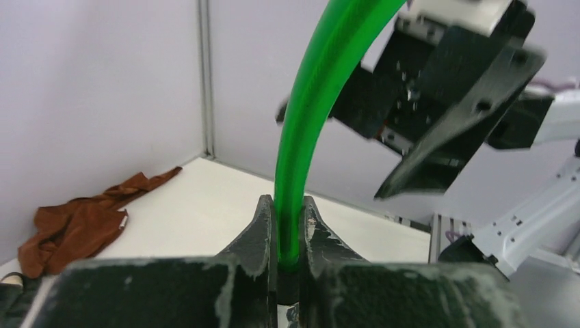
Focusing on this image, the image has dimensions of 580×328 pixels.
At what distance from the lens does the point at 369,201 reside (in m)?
0.847

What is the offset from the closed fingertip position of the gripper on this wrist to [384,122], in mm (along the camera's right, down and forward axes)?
(74, -53, 87)

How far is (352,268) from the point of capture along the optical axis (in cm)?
3.4

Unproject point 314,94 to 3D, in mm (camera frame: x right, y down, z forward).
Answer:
(6, -19, 82)

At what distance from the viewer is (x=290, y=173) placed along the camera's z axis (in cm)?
10.3

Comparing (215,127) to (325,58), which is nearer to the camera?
(325,58)

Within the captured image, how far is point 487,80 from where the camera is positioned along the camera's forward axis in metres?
0.171

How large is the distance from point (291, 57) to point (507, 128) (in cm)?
58.9

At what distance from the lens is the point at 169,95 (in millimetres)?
803

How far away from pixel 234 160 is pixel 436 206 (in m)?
0.634

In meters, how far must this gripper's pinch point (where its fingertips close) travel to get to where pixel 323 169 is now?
0.721

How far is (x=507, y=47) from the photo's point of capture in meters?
0.169

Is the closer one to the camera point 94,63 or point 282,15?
point 94,63

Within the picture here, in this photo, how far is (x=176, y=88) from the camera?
0.820m

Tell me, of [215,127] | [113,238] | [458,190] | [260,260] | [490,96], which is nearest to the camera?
[260,260]

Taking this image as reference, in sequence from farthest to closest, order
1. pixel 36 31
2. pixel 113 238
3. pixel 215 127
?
1. pixel 215 127
2. pixel 113 238
3. pixel 36 31

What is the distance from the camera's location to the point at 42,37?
1.704 feet

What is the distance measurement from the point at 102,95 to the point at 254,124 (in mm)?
399

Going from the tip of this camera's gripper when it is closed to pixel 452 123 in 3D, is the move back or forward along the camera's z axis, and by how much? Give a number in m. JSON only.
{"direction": "forward", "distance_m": 0.019}

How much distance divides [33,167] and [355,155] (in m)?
0.710

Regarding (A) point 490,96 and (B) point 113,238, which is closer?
(A) point 490,96

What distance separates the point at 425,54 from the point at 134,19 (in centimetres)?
67.8

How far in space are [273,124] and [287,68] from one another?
16.8cm

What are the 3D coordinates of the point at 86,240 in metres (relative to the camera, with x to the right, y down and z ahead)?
(-0.398, 0.145, 0.559)

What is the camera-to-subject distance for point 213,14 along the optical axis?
32.12 inches

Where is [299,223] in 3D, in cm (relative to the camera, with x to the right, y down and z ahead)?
(0.2, 2.1, 10.4)

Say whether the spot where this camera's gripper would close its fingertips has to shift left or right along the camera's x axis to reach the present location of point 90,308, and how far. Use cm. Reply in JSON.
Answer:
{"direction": "left", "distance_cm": 2.0}
